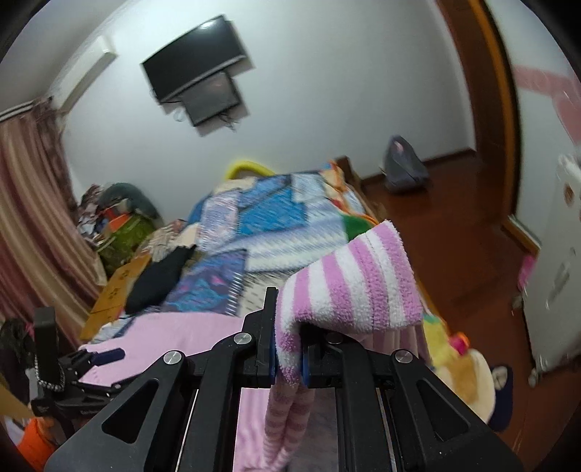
- How far away from the viewer does point 389,153 sit?
- The camera is 58 inches from point 389,153.
- Checking: how far is point 288,198 from my camera right now?
- I'd estimate 27 inches.
- Looking at this photo, what's the depth of point 316,49?
- I'd estimate 45 inches.
- i need the depth for point 204,318
- Roughly 14 inches.
- Which is further into the scene, point 322,380 or point 175,86?
- The farther one is point 175,86.
